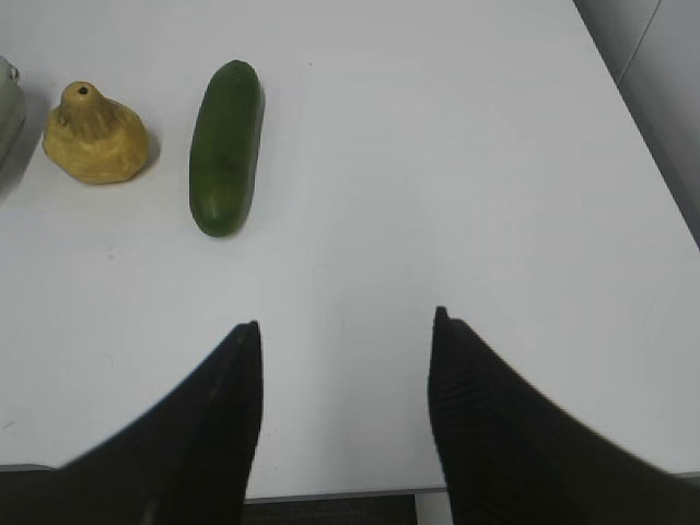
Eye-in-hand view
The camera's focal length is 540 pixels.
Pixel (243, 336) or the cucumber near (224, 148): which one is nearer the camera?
The closer one is pixel (243, 336).
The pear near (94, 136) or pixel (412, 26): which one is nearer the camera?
The closer one is the pear near (94, 136).
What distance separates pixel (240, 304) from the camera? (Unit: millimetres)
376 millimetres, roughly.
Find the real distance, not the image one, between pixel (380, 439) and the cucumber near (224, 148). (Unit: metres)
It comes to 0.237 metres.
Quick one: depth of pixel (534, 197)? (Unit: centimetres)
Estimated at 43.4 centimetres.
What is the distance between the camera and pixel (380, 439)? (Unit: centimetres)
Somewhere near 32.6 centimetres.
